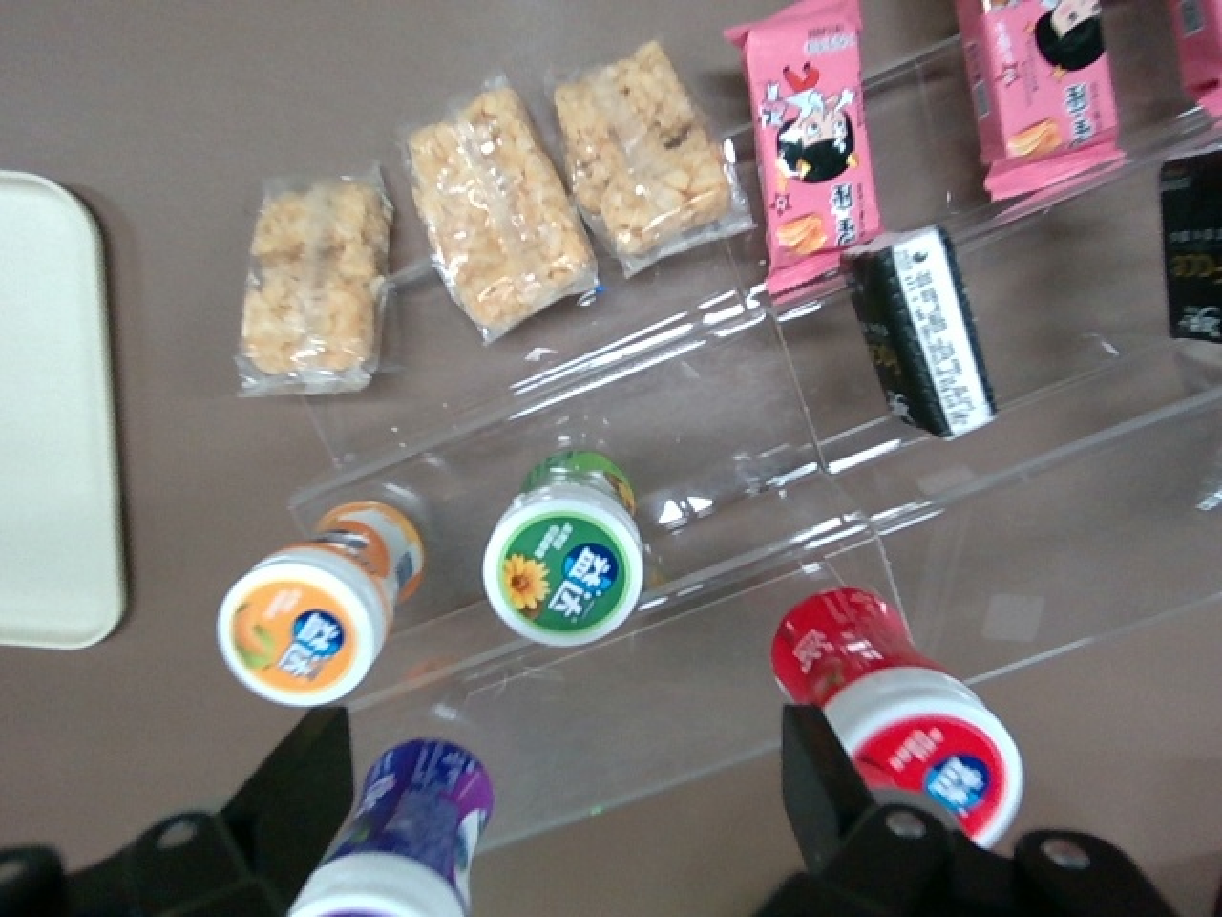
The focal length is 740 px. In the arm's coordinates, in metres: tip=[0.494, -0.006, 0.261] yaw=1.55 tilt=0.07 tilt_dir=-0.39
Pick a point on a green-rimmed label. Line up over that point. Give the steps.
Green-rimmed label: pixel (562, 562)
Going straight down, the gripper lands at: (599, 560)
Offset right in the picture ~ -0.012 m
Offset up in the picture ~ 0.000 m
Picture right, in the arm's axes = (cos(yaw), sin(yaw)) = (cos(1.55), sin(1.55)) = (0.021, 1.000)
Picture up, in the arm's axes = (-sin(yaw), cos(yaw)) = (-1.000, 0.021)
Move = offset right * picture right + offset up * picture up = -0.012 * (0.021, 1.000) + 0.000 * (-1.000, 0.021) = (0.000, -0.012) m
Target = tip + move = (0.494, -0.006) + (0.000, -0.012) = (0.494, -0.018) m
Distance to move = sqrt(0.000**2 + (-0.012)**2) = 0.012 m
Lined up before the move (within 0.02 m)? 0.012 < 0.02, so yes
